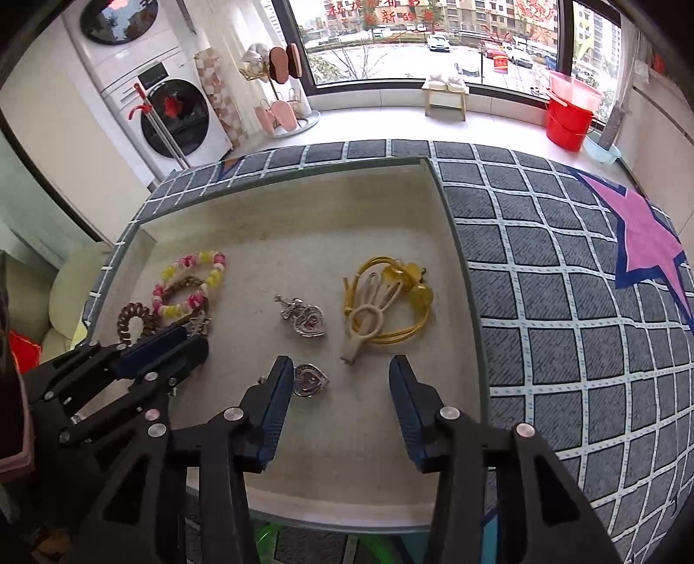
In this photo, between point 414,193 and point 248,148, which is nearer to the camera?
point 414,193

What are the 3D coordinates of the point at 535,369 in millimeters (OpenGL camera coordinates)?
(109, -41, -115)

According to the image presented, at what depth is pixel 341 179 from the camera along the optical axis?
0.18m

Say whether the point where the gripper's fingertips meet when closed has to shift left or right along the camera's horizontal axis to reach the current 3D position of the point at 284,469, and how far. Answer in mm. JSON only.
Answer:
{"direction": "left", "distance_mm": 30}

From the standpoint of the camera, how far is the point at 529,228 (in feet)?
0.51

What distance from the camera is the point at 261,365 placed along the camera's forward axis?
0.15m

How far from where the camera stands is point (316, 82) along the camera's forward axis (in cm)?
144.6

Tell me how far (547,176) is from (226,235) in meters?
0.30

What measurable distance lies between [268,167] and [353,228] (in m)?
0.14

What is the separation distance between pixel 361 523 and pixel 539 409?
10.7 centimetres

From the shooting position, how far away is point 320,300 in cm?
16.2

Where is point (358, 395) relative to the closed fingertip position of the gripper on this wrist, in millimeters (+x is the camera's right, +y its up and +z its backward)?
(8, -15, -1)

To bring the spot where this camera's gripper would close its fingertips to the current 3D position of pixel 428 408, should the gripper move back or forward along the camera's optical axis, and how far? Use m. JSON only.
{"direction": "back", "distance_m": 0.049}

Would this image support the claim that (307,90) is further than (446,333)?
Yes

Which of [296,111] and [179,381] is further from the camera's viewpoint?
[296,111]

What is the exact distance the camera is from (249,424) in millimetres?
74

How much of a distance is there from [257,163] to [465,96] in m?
1.55

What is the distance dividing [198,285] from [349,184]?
13.6cm

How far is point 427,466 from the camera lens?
0.06 m

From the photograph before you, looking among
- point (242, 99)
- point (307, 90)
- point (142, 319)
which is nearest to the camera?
point (142, 319)

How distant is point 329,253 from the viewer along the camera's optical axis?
0.18 m

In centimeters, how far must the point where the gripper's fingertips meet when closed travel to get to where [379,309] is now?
3.8

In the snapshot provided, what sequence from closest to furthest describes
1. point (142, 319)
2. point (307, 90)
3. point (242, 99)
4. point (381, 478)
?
point (381, 478) < point (142, 319) < point (242, 99) < point (307, 90)

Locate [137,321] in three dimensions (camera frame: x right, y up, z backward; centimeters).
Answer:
(-16.5, -2.0, -17.1)

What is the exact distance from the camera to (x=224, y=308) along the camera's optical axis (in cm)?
17.4

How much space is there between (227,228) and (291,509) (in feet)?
0.69

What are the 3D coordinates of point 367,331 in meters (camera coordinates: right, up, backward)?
(0.015, -0.019, -0.140)
